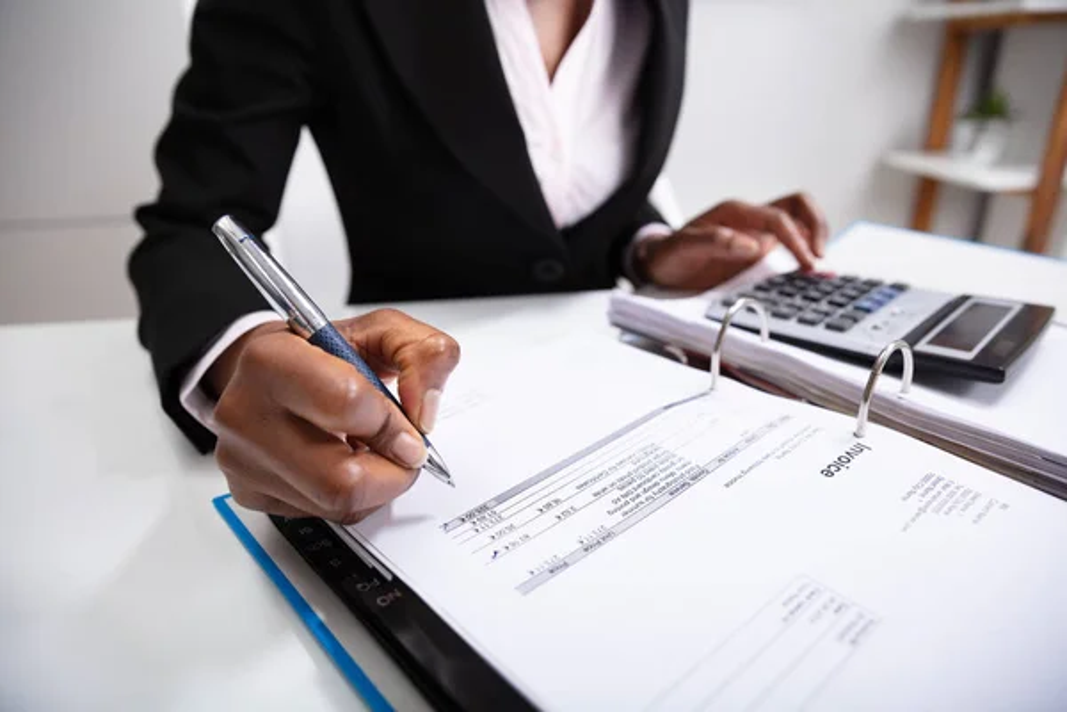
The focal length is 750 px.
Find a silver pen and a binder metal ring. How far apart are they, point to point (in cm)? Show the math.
Silver pen: at (304, 315), depth ~ 28.0 cm
Binder metal ring: at (875, 378), depth ~ 31.6 cm
Difference in the image plane ~ 22.9 cm
Depth difference = 31.6 - 28.0 = 3.6 cm
Straight-line distance = sqrt(difference in the image plane**2 + depth difference**2) = sqrt(22.9**2 + 3.6**2) = 23.2 cm
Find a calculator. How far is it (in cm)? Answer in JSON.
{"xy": [891, 319], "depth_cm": 40.7}
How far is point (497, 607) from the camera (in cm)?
23.7
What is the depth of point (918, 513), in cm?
26.9
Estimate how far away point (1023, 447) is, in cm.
30.6
